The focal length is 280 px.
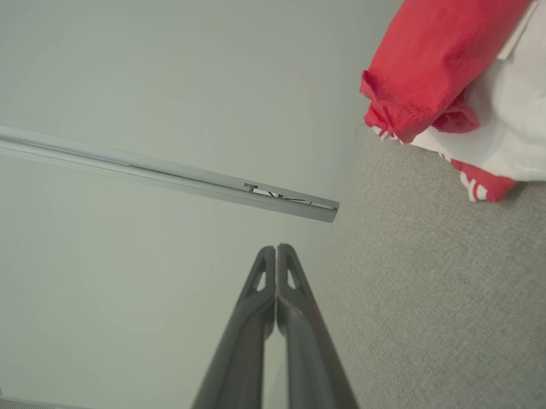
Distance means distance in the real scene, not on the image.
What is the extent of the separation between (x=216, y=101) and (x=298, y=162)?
0.24 meters

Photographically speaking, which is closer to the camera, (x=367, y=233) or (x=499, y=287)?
(x=499, y=287)

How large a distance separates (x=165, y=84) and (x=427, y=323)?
67.8 cm

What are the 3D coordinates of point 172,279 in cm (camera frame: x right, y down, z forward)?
(-30.1, 22.3, 81.7)

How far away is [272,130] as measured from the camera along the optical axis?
0.68 meters

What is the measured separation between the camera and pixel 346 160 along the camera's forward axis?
0.71 m

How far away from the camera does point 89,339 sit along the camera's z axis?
88.8 centimetres

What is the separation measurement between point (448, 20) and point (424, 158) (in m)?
0.11

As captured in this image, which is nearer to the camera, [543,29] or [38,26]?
[543,29]

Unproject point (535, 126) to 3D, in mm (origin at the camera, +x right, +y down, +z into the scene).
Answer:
(122, -36, 129)

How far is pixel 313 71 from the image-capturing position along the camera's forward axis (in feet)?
2.10

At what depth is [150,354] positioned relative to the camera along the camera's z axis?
3.001 feet

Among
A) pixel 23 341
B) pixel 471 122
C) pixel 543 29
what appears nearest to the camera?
pixel 543 29

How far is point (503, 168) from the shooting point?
0.15m

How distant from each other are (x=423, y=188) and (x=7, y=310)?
3.983 ft

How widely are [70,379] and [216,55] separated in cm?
119.3

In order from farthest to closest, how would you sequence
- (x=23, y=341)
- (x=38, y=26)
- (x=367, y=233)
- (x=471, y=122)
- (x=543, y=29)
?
1. (x=23, y=341)
2. (x=38, y=26)
3. (x=367, y=233)
4. (x=471, y=122)
5. (x=543, y=29)

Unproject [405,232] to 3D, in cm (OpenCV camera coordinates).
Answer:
(11.0, 2.3, 23.2)

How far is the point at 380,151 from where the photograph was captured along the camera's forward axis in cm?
32.6

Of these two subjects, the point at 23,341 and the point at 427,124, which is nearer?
the point at 427,124

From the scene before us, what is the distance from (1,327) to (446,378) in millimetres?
1280

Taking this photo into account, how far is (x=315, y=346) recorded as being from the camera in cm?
6.0

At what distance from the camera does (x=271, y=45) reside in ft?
2.04
